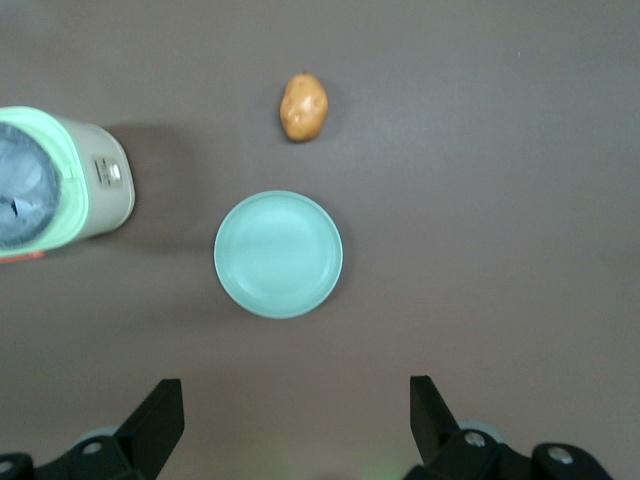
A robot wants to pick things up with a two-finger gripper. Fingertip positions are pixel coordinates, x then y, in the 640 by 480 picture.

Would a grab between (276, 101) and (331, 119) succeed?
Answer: Yes

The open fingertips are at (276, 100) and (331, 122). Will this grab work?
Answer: Yes

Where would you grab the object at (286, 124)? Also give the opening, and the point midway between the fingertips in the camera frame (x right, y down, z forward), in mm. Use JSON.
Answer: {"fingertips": [[276, 100], [332, 119]], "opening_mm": 86, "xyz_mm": [-29, -192, 565]}

